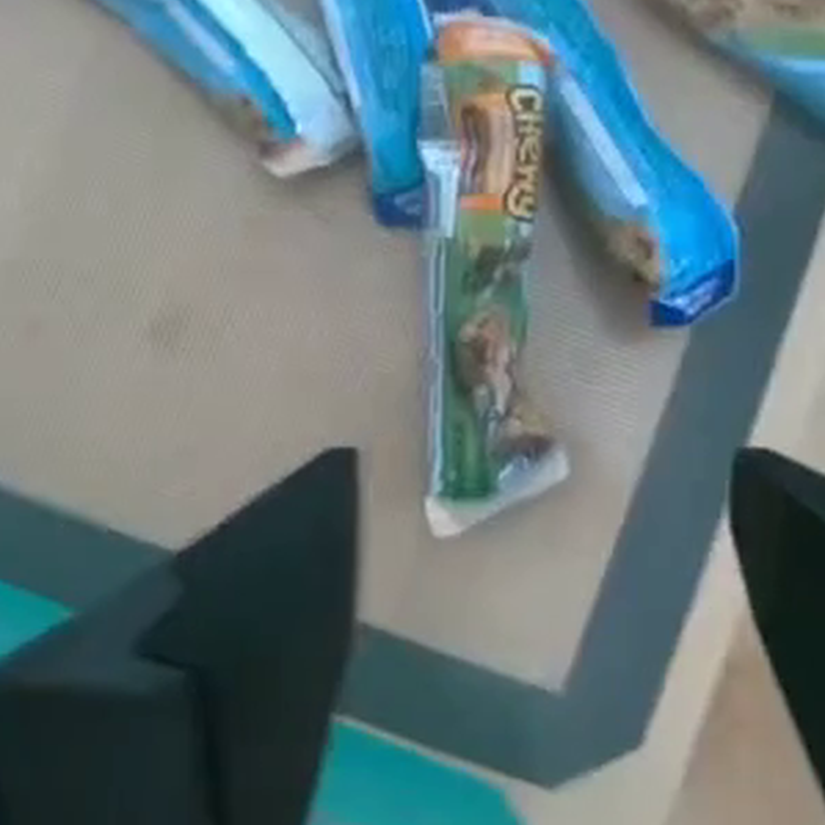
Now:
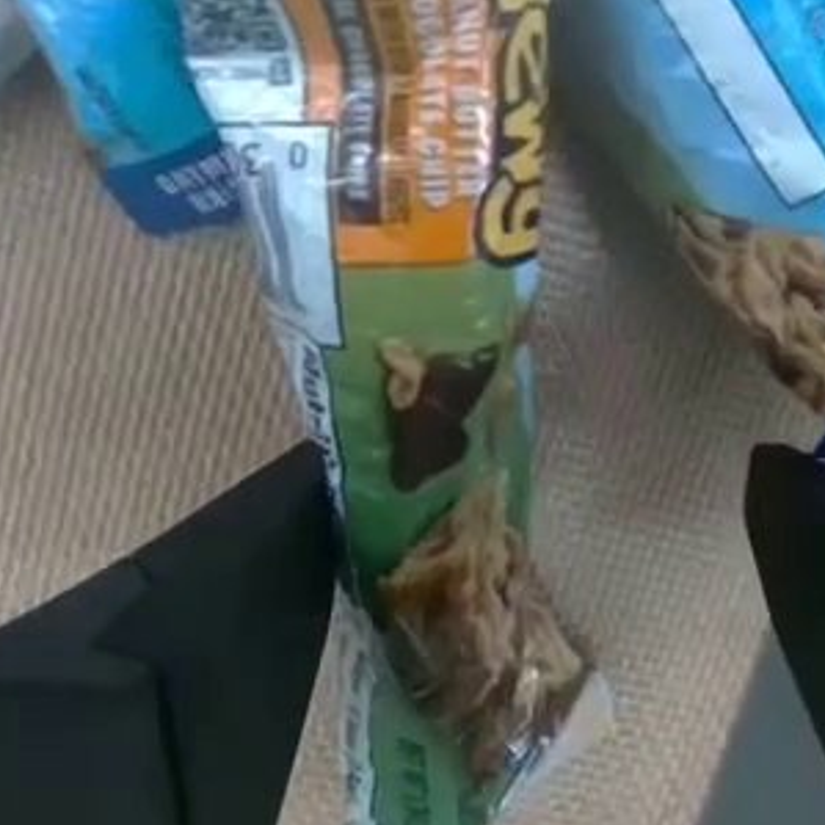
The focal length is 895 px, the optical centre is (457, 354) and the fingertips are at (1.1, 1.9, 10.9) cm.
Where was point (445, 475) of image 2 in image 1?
[484, 294]
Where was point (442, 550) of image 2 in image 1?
[481, 327]
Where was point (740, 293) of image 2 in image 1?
[619, 249]
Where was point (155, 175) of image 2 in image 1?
[395, 196]
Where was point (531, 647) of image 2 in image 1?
[518, 408]
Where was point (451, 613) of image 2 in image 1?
[483, 364]
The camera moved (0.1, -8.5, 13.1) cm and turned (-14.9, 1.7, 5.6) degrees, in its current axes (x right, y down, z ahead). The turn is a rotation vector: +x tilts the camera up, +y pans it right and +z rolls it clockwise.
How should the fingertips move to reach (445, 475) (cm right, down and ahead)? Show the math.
Match in image 1: (484, 294)
Lens distortion: small
Corrected for the turn = (484, 294) rotated by (14.9, -1.7, -5.6) degrees = (440, 50)
Disparity in y = 50 - 475 = -425 px
Pixels from centre = 50 - 354 = -304 px
Depth = (focal length × move down - pixels from centre × move ahead) / disparity = (895 × (-8.5) - (-304) × 13.1) / (-425) = (-7607.5 - (-3982.4)) / (-425) = -3625.1 / (-425) = 8.5 cm
Right of the camera = (x - centre x) × depth / focal length = (445 - 457) × 8.5 / 895 = -0.1 cm
Down from the camera = (y - centre y) × depth / focal length = (475 - 354) × 8.5 / 895 = 1.1 cm
Offset = (right, down, depth) - fingertips = (-0.1, 1.1, 8.5) - (1.1, 1.9, 10.9) = (-1.2, -0.8, -2.4) cm
Between the fingers? maybe
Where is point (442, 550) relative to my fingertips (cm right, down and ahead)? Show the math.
Match in image 1: (481, 327)
Lens distortion: small
Corrected for the turn = (481, 327) rotated by (14.9, -1.7, -5.6) degrees = (440, 86)
Disparity in y = 86 - 550 = -464 px
Pixels from centre = 86 - 354 = -268 px
Depth = (focal length × move down - pixels from centre × move ahead) / disparity = (895 × (-8.5) - (-268) × 13.1) / (-464) = (-7607.5 - (-3510.8)) / (-464) = -4096.7 / (-464) = 8.8 cm
Right of the camera = (x - centre x) × depth / focal length = (442 - 457) × 8.8 / 895 = -0.1 cm
Down from the camera = (y - centre y) × depth / focal length = (550 - 354) × 8.8 / 895 = 1.9 cm
Offset = (right, down, depth) - fingertips = (-0.1, 1.9, 8.8) - (1.1, 1.9, 10.9) = (-1.2, 0.0, -2.1) cm
Between the fingers? yes
